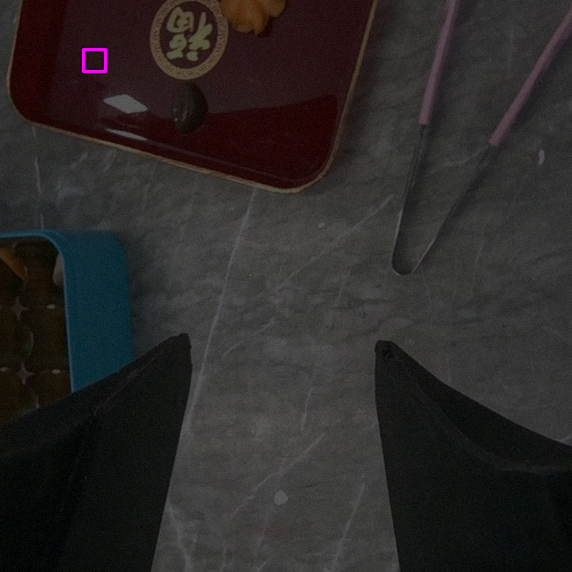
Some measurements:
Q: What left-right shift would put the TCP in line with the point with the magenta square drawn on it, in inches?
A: left 5.3 inches
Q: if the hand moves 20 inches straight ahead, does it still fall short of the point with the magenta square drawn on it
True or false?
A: false
